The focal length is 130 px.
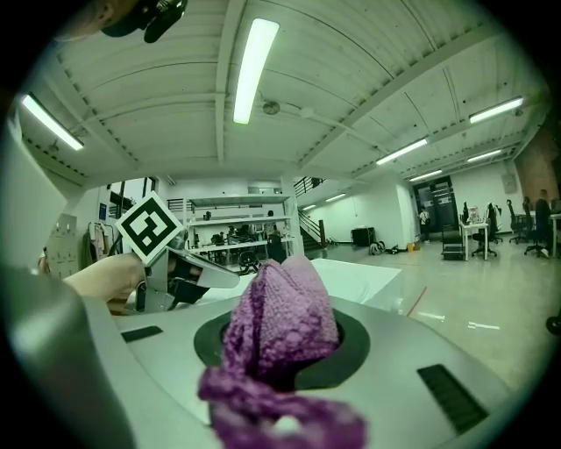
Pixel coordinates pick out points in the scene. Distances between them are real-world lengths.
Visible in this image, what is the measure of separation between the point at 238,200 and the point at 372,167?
3850 mm

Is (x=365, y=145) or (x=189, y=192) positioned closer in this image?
(x=365, y=145)

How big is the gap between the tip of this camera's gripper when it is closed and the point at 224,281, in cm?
13.3

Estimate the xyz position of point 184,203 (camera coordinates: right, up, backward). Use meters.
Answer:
(-1.598, 0.356, -1.826)

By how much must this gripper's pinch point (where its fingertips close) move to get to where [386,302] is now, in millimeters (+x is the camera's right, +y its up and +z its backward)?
(195, -87, -81)

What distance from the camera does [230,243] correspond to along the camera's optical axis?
2286mm

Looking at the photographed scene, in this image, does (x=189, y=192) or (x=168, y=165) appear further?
(x=189, y=192)

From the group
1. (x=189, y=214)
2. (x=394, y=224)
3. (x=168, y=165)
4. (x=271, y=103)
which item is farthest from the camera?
(x=189, y=214)

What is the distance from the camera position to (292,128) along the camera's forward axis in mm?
2031

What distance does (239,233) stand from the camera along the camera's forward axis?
243.9 centimetres

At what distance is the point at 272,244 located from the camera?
6.170ft

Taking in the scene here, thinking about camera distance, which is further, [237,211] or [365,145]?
[237,211]

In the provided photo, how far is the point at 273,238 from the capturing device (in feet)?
6.390

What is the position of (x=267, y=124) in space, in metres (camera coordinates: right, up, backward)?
(-0.269, 1.691, -1.893)

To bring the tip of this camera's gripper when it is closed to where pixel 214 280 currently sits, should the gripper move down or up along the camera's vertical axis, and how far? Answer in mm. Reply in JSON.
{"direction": "down", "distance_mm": 32}

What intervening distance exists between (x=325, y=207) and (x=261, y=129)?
5049 mm

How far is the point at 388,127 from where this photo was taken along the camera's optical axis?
72.17 inches

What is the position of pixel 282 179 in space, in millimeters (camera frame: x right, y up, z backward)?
(-28, 1151, -3159)

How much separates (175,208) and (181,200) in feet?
1.897

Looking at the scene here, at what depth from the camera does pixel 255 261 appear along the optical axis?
7.288 feet

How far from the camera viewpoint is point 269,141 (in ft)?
7.694

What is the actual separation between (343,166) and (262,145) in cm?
249.2

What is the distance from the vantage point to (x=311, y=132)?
7.099 ft

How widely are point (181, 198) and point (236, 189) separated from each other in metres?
3.450

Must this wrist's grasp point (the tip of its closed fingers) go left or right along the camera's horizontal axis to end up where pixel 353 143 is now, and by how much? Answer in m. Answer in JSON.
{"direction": "right", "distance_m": 1.556}

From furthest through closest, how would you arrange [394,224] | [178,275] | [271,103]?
[394,224] > [271,103] > [178,275]

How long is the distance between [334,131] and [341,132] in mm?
188
